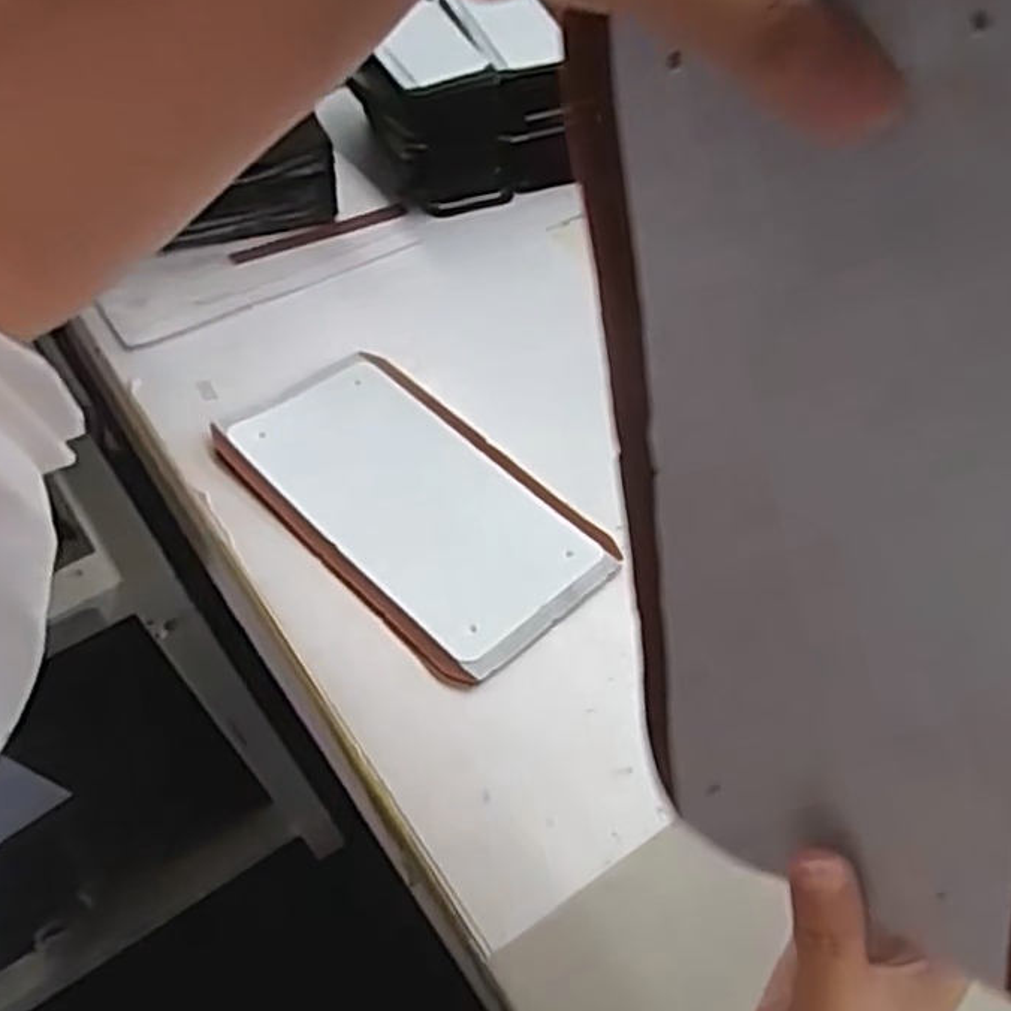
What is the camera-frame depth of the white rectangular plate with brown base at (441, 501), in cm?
57.7
